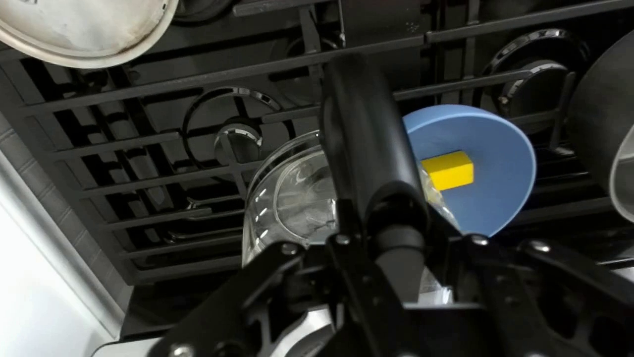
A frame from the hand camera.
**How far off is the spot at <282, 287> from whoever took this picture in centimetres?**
11.0 centimetres.

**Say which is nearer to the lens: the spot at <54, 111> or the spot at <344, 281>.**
The spot at <344, 281>.

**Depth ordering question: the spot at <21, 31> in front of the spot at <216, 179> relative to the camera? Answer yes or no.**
Yes.

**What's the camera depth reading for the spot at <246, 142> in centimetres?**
41.4 centimetres.

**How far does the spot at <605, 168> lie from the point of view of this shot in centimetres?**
32.4 centimetres.

